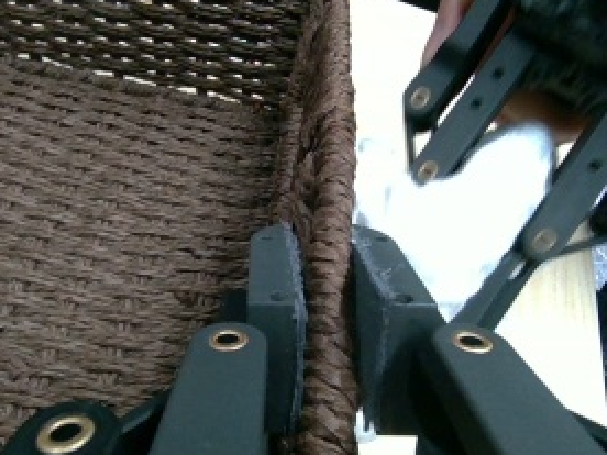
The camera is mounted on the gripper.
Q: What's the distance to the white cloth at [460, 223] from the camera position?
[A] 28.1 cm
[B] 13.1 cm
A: [B]
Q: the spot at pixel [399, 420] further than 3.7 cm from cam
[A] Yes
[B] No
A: [A]
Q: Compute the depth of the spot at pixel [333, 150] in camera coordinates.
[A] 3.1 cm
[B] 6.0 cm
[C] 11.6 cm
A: [C]
